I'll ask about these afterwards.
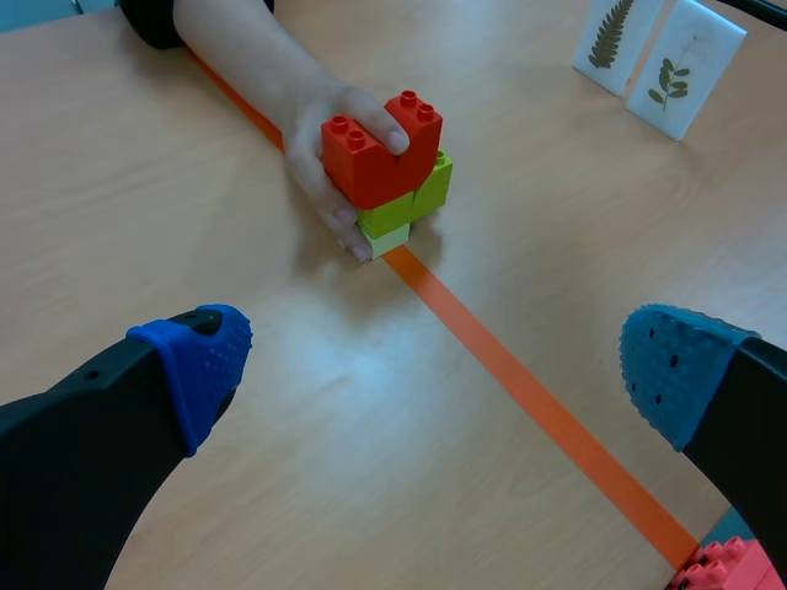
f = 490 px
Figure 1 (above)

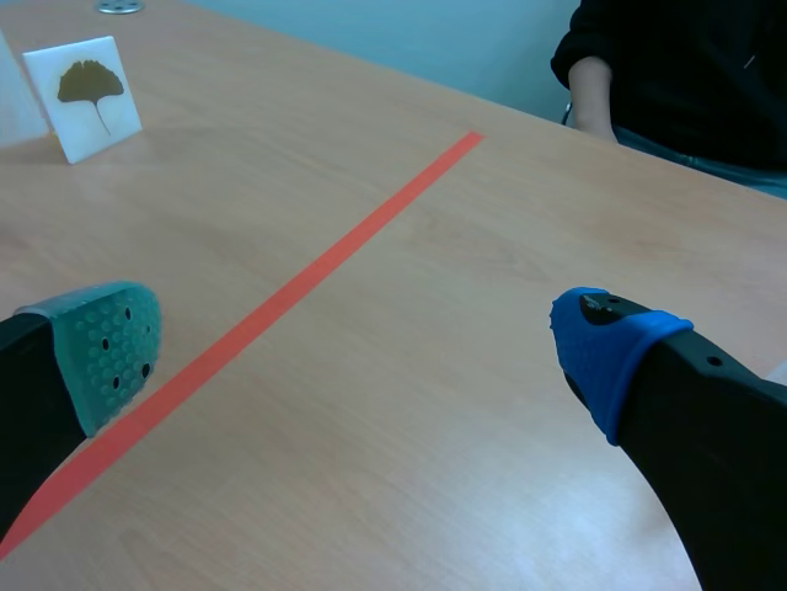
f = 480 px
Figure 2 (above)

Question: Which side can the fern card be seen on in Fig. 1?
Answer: right

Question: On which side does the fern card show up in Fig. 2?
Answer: left

